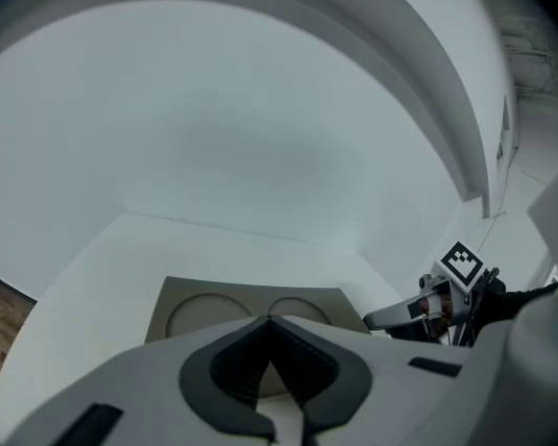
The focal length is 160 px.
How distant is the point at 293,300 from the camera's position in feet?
0.581

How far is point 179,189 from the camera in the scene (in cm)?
34.2

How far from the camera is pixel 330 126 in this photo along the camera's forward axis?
0.383 meters

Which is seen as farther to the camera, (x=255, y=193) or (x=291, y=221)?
(x=291, y=221)

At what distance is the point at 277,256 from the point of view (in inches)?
14.93

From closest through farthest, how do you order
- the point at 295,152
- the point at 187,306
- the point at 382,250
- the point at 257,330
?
the point at 257,330 → the point at 187,306 → the point at 295,152 → the point at 382,250

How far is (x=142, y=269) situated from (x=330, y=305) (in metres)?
0.296

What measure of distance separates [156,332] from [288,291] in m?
0.149

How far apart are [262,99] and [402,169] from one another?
0.542m

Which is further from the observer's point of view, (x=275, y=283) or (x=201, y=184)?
(x=201, y=184)

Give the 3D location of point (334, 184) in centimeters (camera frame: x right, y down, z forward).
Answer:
(16.6, -11.6, 46.2)

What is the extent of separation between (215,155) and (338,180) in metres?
0.346

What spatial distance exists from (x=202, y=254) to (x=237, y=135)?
0.898 feet

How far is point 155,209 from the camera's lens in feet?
1.115

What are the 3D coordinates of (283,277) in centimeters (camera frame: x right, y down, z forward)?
(0.9, 11.3, 31.4)

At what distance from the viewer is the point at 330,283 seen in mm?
349

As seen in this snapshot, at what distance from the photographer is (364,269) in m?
0.496

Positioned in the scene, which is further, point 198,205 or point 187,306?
point 198,205

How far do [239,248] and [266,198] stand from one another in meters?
0.154

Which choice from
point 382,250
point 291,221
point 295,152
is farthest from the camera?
point 382,250

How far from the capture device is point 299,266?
14.84 inches

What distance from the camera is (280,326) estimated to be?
87 mm

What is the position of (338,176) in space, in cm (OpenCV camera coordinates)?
(17.6, -14.0, 45.3)
